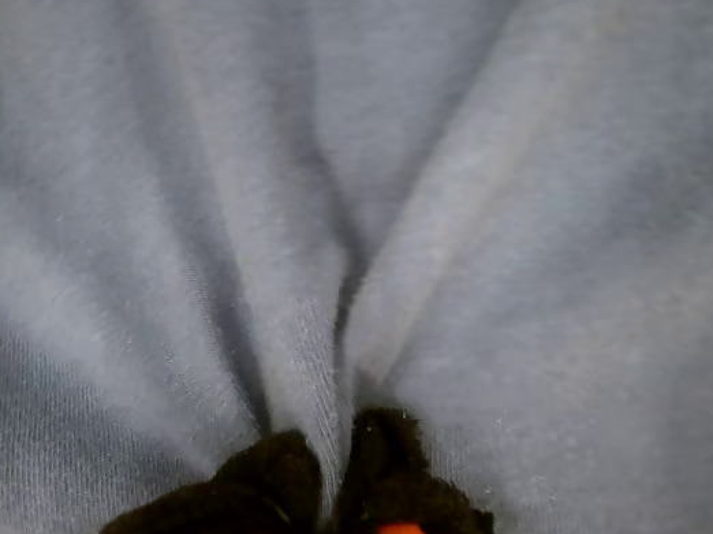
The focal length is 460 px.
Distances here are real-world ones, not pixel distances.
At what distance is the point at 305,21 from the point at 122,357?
77mm

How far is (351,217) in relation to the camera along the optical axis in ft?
0.31

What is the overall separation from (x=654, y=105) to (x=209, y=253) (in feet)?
0.29

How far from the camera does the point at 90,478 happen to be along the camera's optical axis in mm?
96

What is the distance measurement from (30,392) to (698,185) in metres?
0.14

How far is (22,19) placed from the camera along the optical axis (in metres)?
0.08

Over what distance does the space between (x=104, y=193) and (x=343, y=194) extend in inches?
1.90

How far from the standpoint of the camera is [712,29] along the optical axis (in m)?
0.09

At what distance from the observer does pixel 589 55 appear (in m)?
0.09

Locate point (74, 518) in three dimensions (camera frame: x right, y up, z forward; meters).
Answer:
(-0.062, -0.055, 0.095)

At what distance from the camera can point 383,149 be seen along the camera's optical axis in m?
0.09

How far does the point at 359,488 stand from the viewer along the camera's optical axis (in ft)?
0.28

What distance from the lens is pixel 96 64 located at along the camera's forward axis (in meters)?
0.09

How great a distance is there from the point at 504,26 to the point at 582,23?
0.01 metres

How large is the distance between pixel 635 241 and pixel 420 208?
43mm

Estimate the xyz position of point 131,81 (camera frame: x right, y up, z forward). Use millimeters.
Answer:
(-43, 36, 86)

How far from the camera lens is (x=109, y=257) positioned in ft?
0.30

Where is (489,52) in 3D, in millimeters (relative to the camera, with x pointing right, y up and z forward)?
(24, 39, 89)
